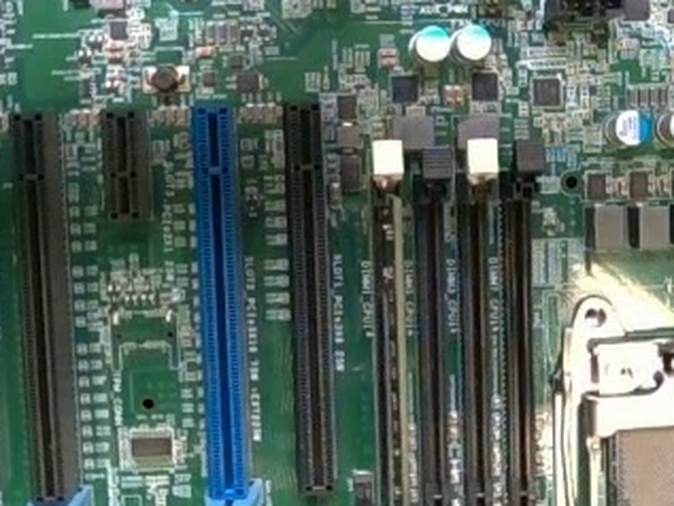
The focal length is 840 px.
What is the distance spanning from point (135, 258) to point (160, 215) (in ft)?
0.04

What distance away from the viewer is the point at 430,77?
7.66 inches

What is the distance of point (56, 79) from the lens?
7.62 inches

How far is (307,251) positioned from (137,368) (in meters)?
0.05

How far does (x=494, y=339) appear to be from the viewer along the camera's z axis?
200mm

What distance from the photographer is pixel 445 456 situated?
0.20 m

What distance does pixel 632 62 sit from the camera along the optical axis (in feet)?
0.64

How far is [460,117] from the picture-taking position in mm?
195

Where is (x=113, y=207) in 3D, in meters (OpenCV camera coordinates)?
(-0.051, -0.011, 0.191)

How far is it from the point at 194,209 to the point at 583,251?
93mm

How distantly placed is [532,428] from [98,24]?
5.51 inches

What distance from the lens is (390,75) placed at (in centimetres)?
19.5

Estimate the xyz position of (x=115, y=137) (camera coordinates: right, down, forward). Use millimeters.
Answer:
(-50, -26, 188)

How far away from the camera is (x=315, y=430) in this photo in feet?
0.66

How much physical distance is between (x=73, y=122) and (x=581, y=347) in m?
0.13

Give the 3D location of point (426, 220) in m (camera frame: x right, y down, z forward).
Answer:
(0.021, -0.008, 0.196)

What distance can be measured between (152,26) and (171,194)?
0.129ft

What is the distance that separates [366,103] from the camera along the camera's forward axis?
196 mm
